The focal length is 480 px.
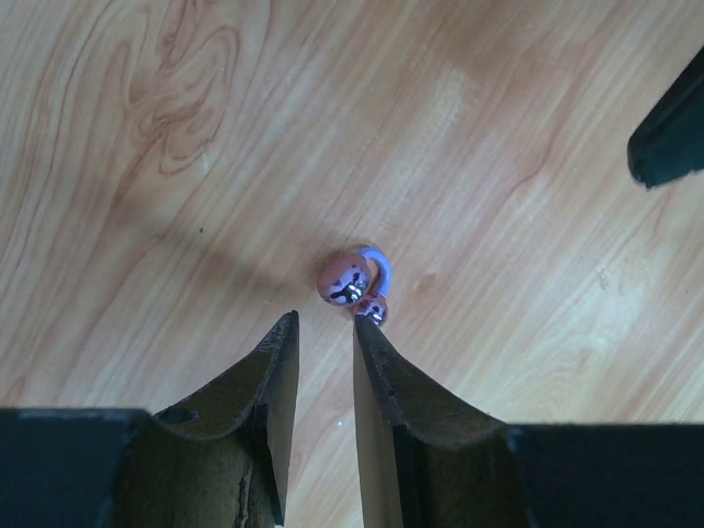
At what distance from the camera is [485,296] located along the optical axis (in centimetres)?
18.9

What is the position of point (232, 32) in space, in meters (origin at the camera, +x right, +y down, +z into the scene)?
(-0.034, -0.067, 0.135)

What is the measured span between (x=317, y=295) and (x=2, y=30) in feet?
0.382

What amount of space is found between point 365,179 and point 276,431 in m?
0.102

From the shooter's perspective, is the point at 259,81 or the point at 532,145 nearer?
the point at 259,81

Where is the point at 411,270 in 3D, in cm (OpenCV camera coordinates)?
(2.2, 0.2, 17.5)

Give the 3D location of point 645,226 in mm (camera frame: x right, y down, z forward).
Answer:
(122, -16, 203)

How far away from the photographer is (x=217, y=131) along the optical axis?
0.464 ft

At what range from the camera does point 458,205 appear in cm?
17.4

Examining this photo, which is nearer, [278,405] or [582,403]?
[278,405]

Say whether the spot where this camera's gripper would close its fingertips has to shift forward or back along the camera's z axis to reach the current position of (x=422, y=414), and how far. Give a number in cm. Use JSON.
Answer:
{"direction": "back", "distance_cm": 7.3}

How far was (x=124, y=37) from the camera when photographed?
0.127 meters

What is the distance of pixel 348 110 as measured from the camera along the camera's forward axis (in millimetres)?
152

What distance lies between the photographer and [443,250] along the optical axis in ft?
0.582

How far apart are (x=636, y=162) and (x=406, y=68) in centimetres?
7.9

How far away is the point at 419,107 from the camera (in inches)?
6.25

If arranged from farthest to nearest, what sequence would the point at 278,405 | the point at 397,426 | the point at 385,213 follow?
the point at 385,213 → the point at 278,405 → the point at 397,426

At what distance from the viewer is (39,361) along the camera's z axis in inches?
5.68

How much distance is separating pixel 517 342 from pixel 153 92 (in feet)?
0.539

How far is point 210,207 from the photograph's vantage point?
5.79 inches

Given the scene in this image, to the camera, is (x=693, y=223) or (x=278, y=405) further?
(x=693, y=223)

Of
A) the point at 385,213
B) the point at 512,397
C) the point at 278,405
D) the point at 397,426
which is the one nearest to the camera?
the point at 397,426

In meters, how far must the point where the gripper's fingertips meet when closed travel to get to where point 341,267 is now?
0.020

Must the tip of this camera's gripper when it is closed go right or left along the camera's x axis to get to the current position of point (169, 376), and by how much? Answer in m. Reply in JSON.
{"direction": "left", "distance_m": 0.054}

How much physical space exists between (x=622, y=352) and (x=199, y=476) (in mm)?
227

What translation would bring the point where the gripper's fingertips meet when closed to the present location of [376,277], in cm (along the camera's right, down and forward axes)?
(1.7, -1.4, 1.7)

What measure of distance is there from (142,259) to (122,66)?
0.056 metres
